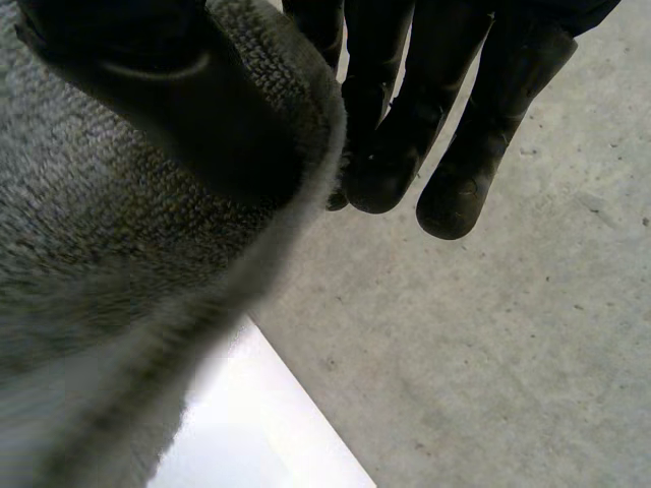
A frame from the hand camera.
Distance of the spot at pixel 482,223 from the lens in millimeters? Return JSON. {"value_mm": 655}
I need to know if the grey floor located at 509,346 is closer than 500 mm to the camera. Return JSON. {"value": false}
